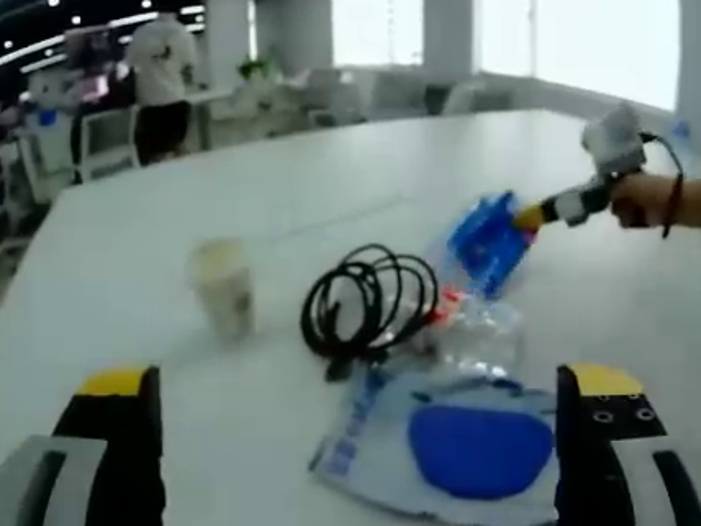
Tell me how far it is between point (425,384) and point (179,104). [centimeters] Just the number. 270.8
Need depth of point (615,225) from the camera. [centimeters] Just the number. 48.4
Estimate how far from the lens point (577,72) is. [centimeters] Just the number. 172.1
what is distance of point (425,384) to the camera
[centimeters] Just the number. 25.9
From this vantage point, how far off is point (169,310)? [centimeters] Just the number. 35.0
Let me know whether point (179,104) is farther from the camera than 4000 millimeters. Nope
